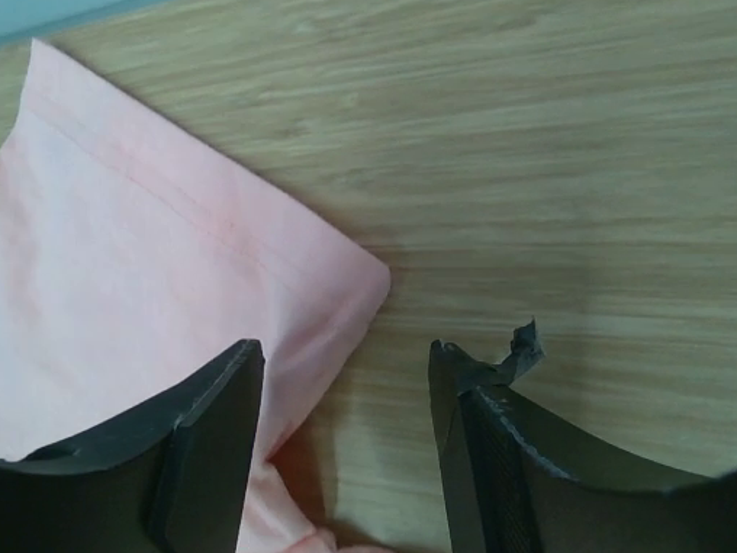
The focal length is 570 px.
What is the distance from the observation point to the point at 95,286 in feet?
0.69

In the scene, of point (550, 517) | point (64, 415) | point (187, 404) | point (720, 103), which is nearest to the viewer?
point (550, 517)

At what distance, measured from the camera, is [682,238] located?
0.431 feet

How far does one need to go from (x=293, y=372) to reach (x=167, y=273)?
0.06 meters

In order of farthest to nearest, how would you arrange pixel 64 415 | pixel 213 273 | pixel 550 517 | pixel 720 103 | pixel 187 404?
pixel 64 415 > pixel 213 273 > pixel 720 103 > pixel 187 404 > pixel 550 517

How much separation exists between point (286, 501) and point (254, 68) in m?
0.13

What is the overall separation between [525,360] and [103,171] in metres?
0.17

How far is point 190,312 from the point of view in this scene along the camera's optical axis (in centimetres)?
18.9

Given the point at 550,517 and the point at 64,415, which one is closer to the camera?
the point at 550,517

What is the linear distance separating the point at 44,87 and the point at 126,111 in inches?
1.82

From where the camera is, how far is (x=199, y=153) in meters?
0.19

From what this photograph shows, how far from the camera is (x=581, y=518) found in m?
0.06

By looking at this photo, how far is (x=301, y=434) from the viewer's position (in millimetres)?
170

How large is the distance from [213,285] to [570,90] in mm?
120

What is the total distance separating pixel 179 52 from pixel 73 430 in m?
0.14

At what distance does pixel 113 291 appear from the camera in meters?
0.20

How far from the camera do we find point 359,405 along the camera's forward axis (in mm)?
162

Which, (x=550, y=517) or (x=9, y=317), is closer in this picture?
(x=550, y=517)

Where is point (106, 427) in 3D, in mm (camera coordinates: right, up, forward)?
(-41, -24, 87)

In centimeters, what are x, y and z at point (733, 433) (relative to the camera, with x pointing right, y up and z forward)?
(7.9, -3.4, 12.4)

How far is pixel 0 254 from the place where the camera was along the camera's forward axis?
0.23 m

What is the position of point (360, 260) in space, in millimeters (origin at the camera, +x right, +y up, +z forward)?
(-2, 5, 163)

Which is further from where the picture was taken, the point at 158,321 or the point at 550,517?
the point at 158,321
